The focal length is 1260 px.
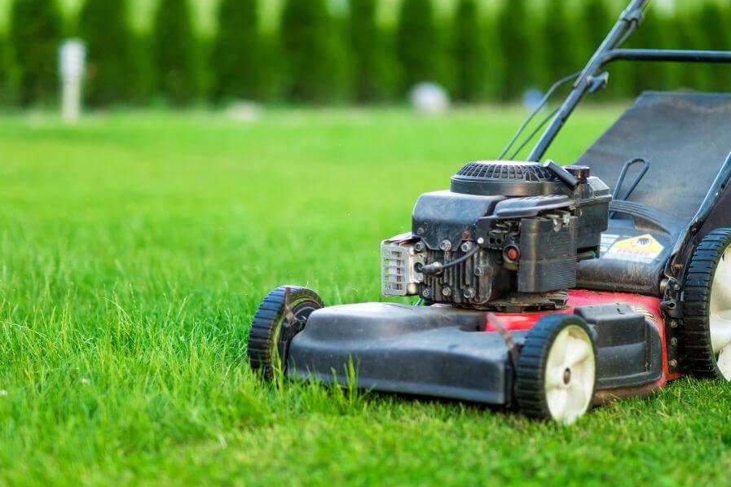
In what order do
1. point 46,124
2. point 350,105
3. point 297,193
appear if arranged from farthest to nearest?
point 350,105 > point 46,124 > point 297,193

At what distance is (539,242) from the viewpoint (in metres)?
3.87

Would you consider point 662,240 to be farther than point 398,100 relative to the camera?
No

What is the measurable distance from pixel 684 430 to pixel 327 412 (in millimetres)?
1055

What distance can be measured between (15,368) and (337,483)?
1.40 meters

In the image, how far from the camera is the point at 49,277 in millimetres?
5462

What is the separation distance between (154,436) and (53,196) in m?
6.06

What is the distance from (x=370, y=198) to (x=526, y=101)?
1317 centimetres

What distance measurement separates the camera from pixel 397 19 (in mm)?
21597

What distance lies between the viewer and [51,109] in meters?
18.3

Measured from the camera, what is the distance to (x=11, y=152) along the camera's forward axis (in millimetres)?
12390

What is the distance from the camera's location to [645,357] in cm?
414

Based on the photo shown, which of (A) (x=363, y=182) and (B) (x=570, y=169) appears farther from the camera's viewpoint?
(A) (x=363, y=182)

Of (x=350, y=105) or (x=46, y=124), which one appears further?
(x=350, y=105)

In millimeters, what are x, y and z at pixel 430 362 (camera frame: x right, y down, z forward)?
(193, 354, 3725)

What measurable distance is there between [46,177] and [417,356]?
744cm

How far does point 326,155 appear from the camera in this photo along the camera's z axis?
13.8 metres

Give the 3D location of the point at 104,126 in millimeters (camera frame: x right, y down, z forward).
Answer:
(-3210, -1439, 15541)

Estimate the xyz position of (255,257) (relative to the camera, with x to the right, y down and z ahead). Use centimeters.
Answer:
(-59, 8, 674)

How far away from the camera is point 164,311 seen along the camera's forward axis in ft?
15.9

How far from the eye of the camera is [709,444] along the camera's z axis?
3.55m

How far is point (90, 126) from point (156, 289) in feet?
34.1

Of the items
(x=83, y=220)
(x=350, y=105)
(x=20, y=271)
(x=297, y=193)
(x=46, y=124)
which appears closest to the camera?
(x=20, y=271)
